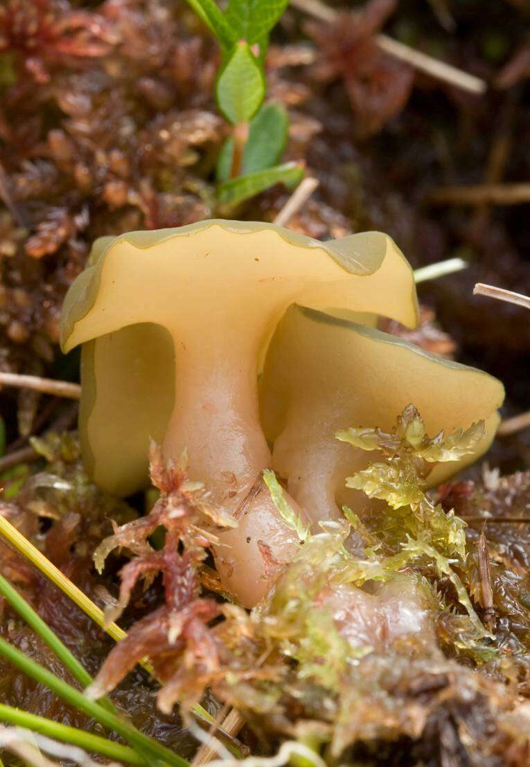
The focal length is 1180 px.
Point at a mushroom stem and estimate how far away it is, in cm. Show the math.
Pixel: (228, 456)
Opposite edges: (200, 334), (260, 597)
Apparent span = sqrt((260 - 200)**2 + (597 - 334)**2) = 270 px
Real span ~ 2.1 cm
Depth = focal length * real span / apparent span = 1180 * 2.1 / 270 = 9.2 cm
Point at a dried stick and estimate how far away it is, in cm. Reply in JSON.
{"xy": [296, 201], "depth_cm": 11.8}
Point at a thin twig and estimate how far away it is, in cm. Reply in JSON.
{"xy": [486, 582], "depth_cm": 9.0}
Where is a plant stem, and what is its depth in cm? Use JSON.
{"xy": [238, 148], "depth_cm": 11.3}
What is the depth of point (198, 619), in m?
0.079
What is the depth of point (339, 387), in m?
0.094
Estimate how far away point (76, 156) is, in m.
0.117
